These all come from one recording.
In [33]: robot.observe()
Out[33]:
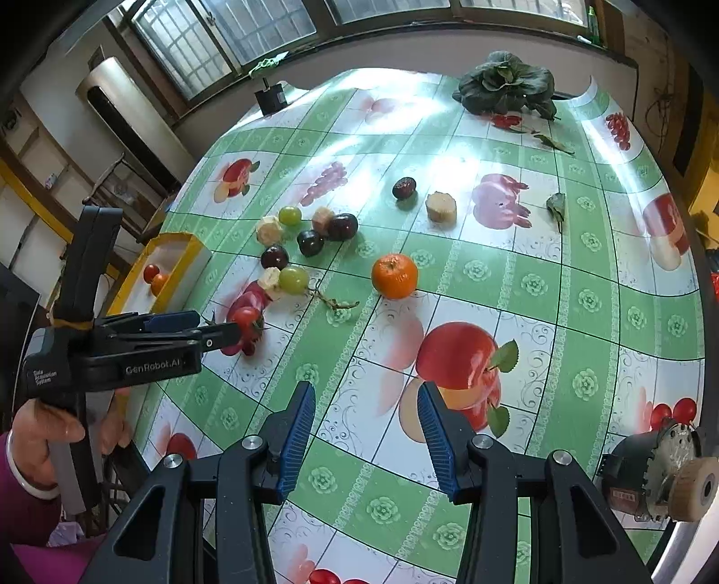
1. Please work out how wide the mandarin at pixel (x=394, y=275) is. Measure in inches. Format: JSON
{"answer_in": 1.4}
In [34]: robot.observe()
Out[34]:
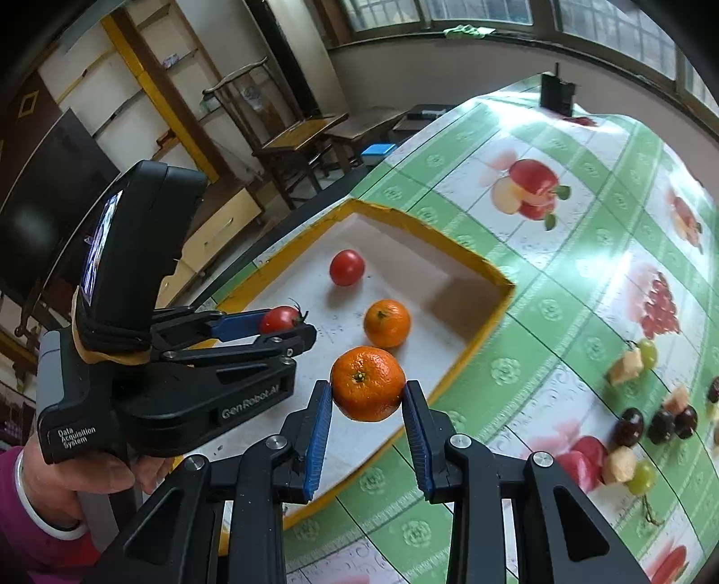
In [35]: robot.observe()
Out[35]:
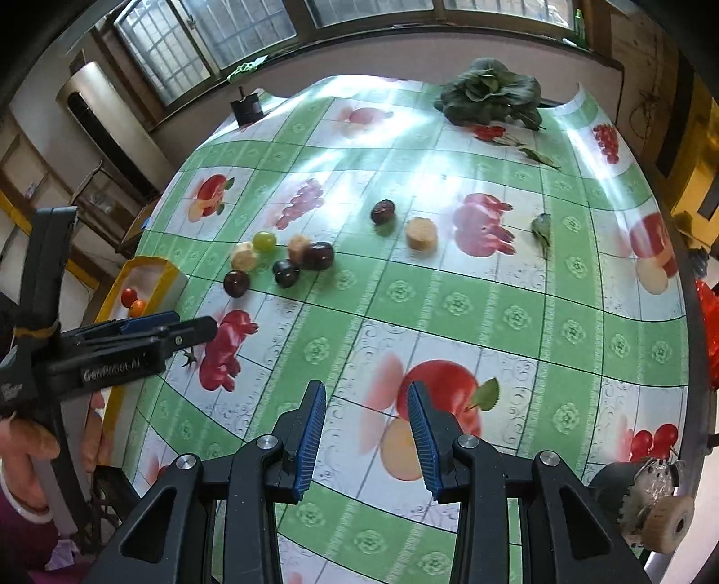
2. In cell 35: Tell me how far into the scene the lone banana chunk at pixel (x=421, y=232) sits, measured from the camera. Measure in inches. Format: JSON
{"answer_in": 9.3}
